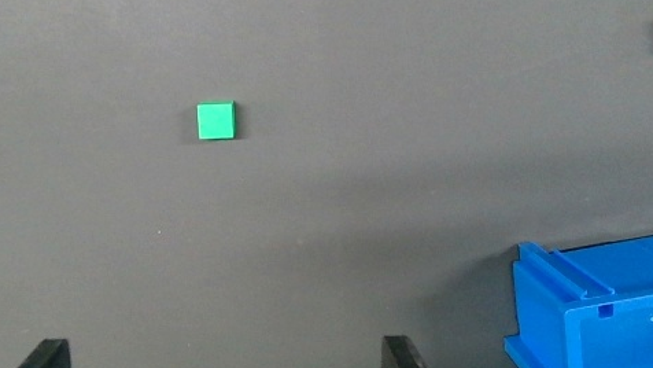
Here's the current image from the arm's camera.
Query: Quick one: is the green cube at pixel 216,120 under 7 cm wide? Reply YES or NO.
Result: YES.
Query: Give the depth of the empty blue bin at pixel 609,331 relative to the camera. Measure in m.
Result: It's 0.619 m away.
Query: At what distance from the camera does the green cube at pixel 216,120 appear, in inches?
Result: I'd estimate 21.4 in.
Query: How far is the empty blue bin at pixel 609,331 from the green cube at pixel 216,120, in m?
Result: The distance is about 0.520 m.
